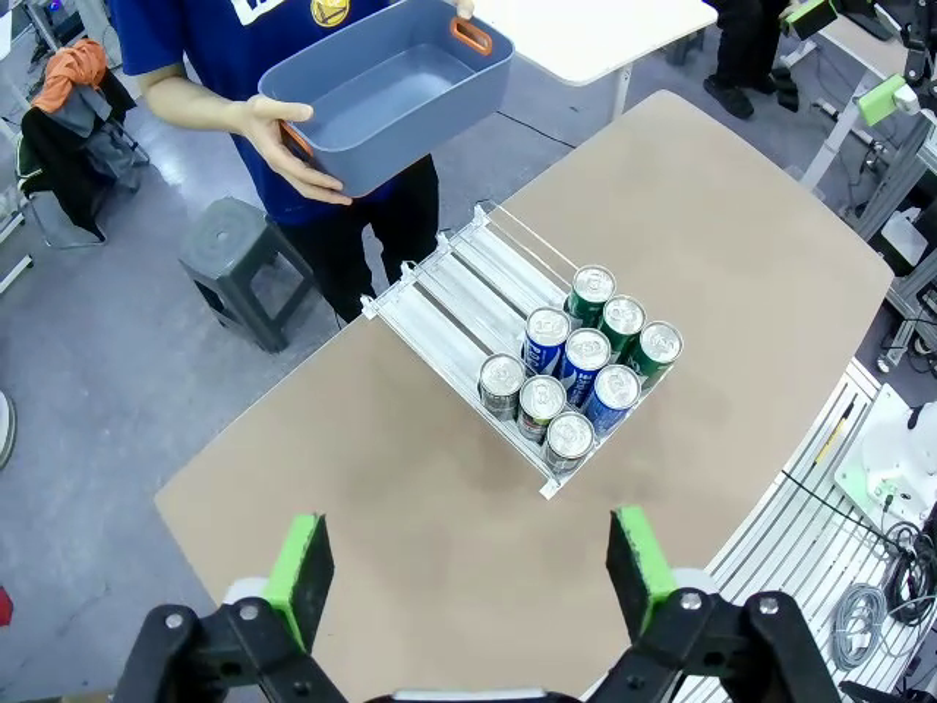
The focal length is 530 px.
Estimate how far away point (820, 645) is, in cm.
65.5
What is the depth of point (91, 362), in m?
1.739
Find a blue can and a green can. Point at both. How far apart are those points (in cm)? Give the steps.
Blue can: pixel (548, 322), depth ≈ 59.5 cm
Green can: pixel (593, 281), depth ≈ 60.9 cm
Offset in the image plane ≈ 7.6 cm
Depth offset = 60.9 - 59.5 = 1.4 cm
Straight-line distance = √(offset in the image plane² + depth offset²) = √(7.6² + 1.4²) = 7.7 cm
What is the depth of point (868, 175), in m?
1.983
